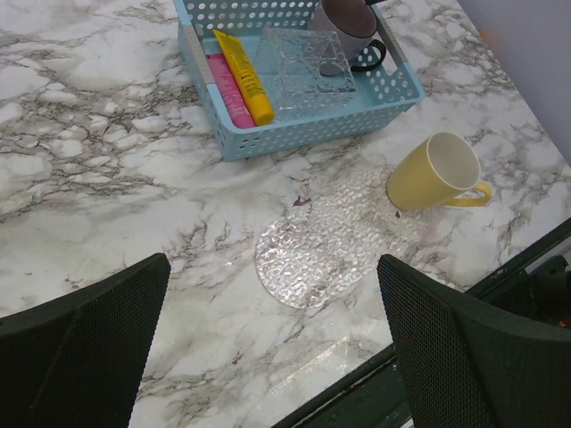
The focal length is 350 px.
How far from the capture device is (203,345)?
35.9 centimetres

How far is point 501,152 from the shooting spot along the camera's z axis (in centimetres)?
63.2

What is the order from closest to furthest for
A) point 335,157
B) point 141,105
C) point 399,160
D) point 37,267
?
point 37,267, point 141,105, point 335,157, point 399,160

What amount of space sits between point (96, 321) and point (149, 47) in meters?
0.461

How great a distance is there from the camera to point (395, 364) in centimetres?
42.4

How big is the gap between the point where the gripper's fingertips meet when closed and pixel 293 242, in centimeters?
28.3

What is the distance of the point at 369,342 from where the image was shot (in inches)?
16.58

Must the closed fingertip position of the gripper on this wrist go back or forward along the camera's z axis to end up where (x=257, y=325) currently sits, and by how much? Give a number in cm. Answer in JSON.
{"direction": "forward", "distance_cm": 23.5}

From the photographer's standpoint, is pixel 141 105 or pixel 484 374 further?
pixel 141 105

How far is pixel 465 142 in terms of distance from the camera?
44.0 cm

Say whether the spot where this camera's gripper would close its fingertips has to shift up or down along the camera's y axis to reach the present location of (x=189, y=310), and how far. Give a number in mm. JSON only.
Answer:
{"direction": "down", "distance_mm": 78}

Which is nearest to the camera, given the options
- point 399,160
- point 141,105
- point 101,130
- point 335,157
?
point 101,130

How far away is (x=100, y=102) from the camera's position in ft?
1.343

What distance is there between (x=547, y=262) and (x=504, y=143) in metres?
0.228

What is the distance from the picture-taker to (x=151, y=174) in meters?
0.401

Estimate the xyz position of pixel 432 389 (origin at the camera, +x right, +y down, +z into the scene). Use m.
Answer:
(0.039, 0.047, 0.095)

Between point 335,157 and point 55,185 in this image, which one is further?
point 335,157

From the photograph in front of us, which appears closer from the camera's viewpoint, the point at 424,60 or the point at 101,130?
the point at 101,130

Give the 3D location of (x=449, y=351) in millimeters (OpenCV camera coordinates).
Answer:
(39, 33, 85)

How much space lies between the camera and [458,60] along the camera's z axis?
0.685 meters

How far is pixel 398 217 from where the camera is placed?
1.640 ft

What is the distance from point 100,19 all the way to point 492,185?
2.106 ft

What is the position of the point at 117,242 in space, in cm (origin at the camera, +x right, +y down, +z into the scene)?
(-18.0, 2.5, 36.5)

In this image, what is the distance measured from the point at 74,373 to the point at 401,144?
544 millimetres

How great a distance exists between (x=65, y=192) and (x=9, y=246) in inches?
2.83

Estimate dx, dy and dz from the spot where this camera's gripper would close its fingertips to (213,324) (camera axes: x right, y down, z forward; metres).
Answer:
(-0.073, 0.093, 0.221)

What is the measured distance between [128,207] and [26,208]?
95 millimetres
